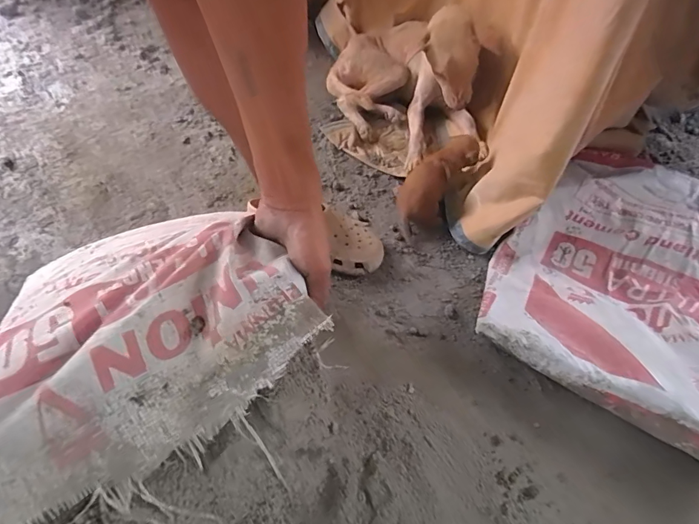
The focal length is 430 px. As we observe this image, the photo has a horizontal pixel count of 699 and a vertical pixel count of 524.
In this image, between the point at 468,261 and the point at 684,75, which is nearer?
the point at 468,261

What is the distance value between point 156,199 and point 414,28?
2.570ft

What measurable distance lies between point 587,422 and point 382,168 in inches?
25.45

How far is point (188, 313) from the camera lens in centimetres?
39.3

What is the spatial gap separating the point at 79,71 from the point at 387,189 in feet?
3.041

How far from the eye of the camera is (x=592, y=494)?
547 millimetres

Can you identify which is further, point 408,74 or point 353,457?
point 408,74

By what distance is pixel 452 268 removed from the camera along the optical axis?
2.660ft

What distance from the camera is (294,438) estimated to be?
406 millimetres

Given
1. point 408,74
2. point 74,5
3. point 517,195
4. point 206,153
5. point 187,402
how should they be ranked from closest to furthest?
point 187,402 < point 517,195 < point 206,153 < point 408,74 < point 74,5

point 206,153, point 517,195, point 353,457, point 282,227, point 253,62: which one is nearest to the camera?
point 253,62

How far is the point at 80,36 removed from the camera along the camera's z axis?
4.286 ft

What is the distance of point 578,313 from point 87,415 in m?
0.659

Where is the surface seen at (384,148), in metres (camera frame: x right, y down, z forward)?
(0.087, -0.279, 1.049)

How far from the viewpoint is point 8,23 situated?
54.40 inches

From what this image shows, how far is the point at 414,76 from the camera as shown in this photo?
1.121m

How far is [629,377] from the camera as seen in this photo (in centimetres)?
55.7

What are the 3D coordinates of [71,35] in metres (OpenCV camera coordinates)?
(-0.843, -0.687, 1.306)

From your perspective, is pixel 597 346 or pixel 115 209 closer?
pixel 597 346

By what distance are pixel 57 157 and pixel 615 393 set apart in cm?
115.0

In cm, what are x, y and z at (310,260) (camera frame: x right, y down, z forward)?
(-3.7, -0.1, 41.6)

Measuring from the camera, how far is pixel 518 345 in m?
0.611

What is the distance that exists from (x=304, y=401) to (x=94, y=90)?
3.721 ft
